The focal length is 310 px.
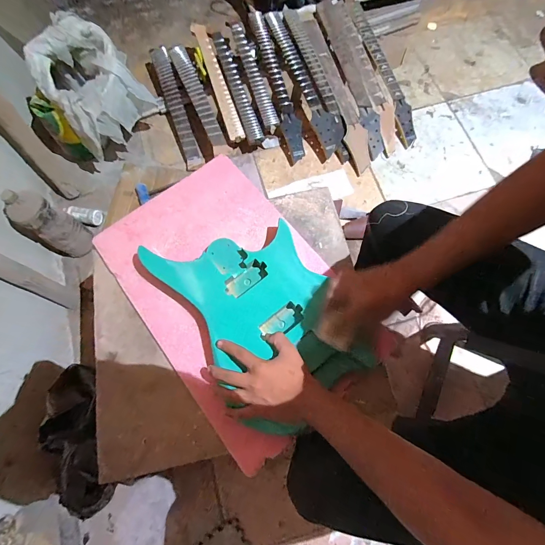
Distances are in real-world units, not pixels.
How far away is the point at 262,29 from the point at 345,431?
142.5 centimetres

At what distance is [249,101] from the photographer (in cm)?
114.9

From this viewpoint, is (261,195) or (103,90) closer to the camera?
(261,195)

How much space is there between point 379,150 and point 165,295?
0.942 meters

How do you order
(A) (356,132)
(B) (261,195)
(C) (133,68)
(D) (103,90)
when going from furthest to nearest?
(C) (133,68) > (A) (356,132) > (D) (103,90) > (B) (261,195)

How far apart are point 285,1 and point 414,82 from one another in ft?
1.956

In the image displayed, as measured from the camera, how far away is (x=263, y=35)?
121.4 cm

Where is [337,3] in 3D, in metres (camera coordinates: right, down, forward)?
(0.258, -1.065, 1.226)

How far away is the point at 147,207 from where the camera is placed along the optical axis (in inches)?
25.59

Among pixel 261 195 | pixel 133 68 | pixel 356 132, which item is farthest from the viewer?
pixel 133 68

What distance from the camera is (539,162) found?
13.59 inches

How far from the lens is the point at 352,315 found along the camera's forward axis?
46.8cm

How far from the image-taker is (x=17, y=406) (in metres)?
0.707

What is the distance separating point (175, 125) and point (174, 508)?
1234 mm

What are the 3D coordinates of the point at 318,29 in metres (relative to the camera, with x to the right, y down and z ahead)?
(0.177, -0.932, 1.186)

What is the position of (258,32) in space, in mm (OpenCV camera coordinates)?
(-54, -945, 1217)

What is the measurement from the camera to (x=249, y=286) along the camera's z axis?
0.566 m

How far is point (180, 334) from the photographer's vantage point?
0.563m

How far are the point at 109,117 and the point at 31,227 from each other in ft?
1.313

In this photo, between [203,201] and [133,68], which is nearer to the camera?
[203,201]

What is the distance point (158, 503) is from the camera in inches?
32.84

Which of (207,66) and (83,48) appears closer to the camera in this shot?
(83,48)

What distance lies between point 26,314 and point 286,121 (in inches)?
40.17
